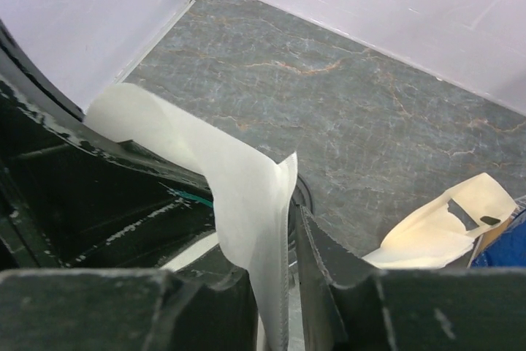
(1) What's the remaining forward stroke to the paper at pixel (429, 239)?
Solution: approx. 4.3 inches
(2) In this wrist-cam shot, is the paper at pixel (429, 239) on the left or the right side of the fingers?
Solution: right
